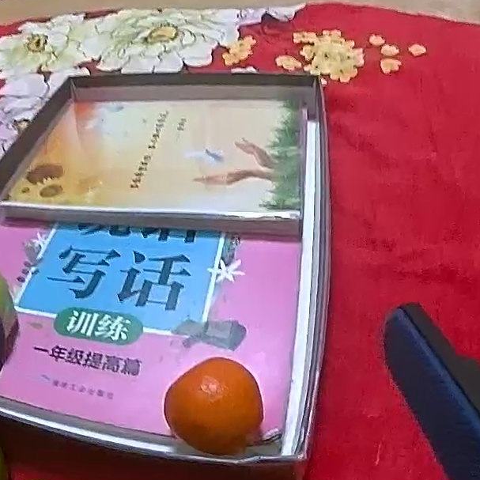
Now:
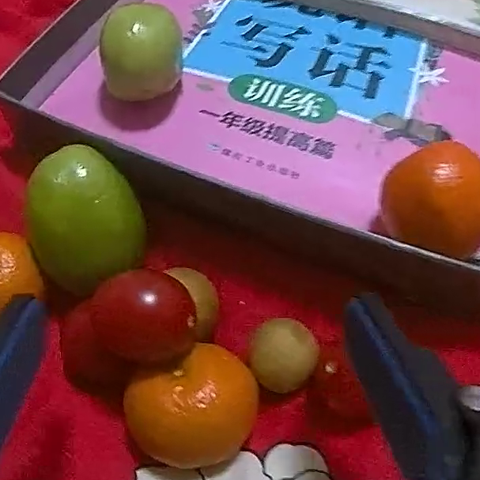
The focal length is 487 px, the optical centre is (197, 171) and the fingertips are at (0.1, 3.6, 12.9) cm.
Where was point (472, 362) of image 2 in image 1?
out of view
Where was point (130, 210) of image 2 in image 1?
out of view
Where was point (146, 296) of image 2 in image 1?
out of view
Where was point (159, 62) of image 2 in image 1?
out of view
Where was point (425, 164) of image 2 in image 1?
[192, 384]
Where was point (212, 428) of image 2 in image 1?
out of view
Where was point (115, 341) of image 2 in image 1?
out of view
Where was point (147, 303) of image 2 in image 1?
out of view
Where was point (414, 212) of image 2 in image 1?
[185, 428]
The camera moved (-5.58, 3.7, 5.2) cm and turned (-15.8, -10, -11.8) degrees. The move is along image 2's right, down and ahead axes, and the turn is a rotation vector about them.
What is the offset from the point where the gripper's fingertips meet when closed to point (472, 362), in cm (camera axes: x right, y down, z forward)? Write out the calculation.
In image 1: out of view, so can't triangulate
Depth ≈ 13.6 cm
Right of the camera ≈ 9.3 cm
Down from the camera ≈ 6.5 cm
From the fingertips = (right, down, depth) - fingertips = (9.3, 6.5, 13.6) - (0.1, 3.6, 12.9) = (9.2, 2.9, 0.7) cm
Would closing now pinch that exact spot? no
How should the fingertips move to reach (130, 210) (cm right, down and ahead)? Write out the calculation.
In image 1: out of view, so can't triangulate
Depth ≈ 16.5 cm
Right of the camera = (x - centre x) · depth / focal length = (130 - 197) · 16.5 / 487 = -2.3 cm
Down from the camera = (y - centre y) · depth / focal length = (210 - 171) · 16.5 / 487 = 1.3 cm
From the fingertips = (right, down, depth) - fingertips = (-2.3, 1.3, 16.5) - (0.1, 3.6, 12.9) = (-2.4, -2.3, 3.6) cm
Would closing now pinch that exact spot? no
